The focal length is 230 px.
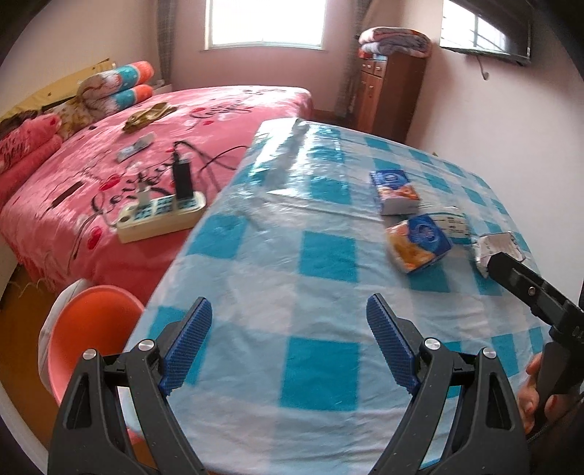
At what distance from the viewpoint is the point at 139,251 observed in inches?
12.07

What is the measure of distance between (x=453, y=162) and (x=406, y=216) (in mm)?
1009

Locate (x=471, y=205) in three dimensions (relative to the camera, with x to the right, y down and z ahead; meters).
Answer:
(0.353, -0.064, 0.322)

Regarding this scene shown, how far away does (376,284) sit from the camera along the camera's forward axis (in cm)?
19.2

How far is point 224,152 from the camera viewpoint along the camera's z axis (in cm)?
54.3

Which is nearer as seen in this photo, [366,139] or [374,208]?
[374,208]

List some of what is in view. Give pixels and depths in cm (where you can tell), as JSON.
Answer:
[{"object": "orange round container", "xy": [91, 340]}, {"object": "pink floral cover", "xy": [110, 175], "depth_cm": 50.1}, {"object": "cream power strip", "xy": [161, 216], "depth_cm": 32.3}, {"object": "blue-and-white checked plastic cloth", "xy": [321, 256], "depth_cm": 20.9}]

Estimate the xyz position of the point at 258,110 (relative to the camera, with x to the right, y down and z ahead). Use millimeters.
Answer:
(-127, -541, 824)

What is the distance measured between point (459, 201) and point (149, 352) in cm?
46.5

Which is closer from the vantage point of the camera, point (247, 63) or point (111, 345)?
point (111, 345)

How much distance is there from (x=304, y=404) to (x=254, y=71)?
2878 millimetres

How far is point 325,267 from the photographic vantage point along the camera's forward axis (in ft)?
0.66

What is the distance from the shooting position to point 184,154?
0.56m

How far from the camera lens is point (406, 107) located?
50.61 inches

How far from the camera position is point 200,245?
202 millimetres

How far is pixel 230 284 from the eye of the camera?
0.18 meters

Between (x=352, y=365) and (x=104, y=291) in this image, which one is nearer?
(x=352, y=365)

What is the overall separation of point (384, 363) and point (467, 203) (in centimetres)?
36.3
